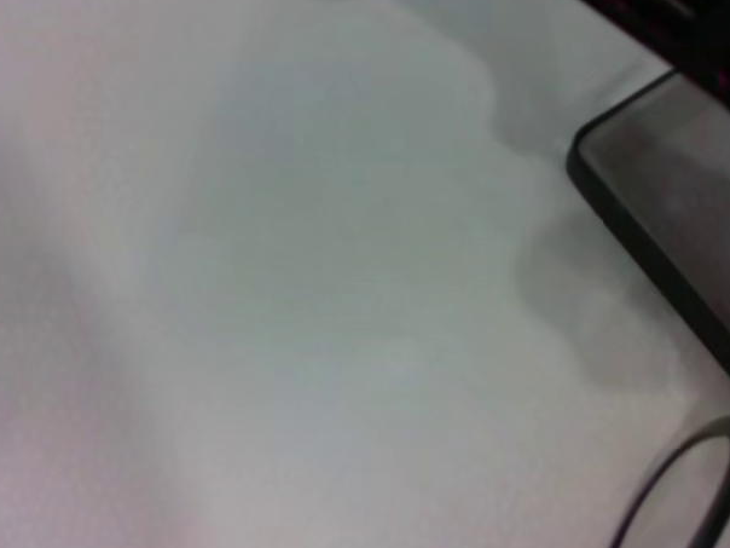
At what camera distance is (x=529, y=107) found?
8.67 inches

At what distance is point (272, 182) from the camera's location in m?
0.216

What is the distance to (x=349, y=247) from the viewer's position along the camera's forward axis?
210 mm

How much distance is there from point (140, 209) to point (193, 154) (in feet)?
0.074

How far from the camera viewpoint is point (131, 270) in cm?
21.1

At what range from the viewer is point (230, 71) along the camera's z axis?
0.225m

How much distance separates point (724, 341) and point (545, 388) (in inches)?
1.90

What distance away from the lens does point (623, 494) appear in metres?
0.192

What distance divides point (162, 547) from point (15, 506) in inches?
1.61

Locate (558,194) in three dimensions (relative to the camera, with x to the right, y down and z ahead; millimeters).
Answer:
(57, -23, 213)

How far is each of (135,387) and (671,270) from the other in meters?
0.149

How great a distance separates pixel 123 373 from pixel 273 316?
0.142 ft

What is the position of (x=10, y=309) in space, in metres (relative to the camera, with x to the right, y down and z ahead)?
(-0.099, 0.010, 0.209)

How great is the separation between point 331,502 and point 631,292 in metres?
0.101

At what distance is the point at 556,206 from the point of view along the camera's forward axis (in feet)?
0.697

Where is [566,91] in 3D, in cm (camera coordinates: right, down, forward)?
(6.1, -5.5, 22.1)

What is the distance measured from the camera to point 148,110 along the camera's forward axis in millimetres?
223

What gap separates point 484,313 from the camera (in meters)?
0.205
